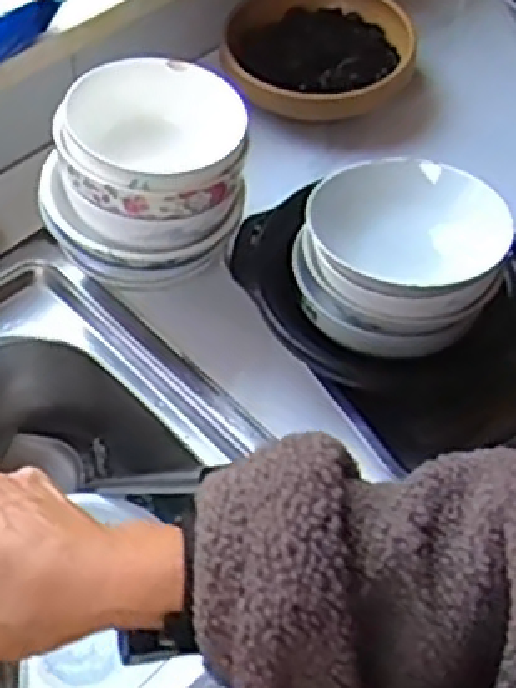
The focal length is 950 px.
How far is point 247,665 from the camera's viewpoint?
14.53 inches

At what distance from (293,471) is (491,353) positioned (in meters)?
0.450

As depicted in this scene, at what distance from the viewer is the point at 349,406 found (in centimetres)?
76.1

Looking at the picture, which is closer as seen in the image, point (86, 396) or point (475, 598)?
point (475, 598)

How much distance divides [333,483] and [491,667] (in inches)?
3.81

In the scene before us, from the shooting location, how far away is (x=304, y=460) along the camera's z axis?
1.296 feet

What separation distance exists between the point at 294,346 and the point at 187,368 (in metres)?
0.110

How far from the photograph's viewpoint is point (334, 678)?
0.374 meters

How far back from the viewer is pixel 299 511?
1.235 feet

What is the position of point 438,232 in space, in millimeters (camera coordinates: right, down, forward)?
(148, -91, 782)

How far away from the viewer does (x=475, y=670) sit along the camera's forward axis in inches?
15.22

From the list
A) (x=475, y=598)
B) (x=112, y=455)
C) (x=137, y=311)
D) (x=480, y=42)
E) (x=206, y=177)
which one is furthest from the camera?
(x=480, y=42)

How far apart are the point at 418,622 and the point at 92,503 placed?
0.535 m

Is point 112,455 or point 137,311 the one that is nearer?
point 137,311

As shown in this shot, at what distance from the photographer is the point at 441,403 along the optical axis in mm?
781

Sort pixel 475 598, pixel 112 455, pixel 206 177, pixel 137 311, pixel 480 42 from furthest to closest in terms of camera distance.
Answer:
pixel 480 42 → pixel 112 455 → pixel 137 311 → pixel 206 177 → pixel 475 598

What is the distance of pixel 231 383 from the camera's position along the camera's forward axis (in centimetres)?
81.0

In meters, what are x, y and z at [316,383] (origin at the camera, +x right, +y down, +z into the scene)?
(0.047, 0.032, 0.777)

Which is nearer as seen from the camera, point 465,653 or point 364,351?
point 465,653

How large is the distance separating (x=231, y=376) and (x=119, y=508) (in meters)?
0.168

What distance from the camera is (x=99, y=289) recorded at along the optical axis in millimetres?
859

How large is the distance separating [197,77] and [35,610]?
52.0 centimetres

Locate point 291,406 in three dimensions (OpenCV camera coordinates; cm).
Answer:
(2.7, 5.1, 78.0)
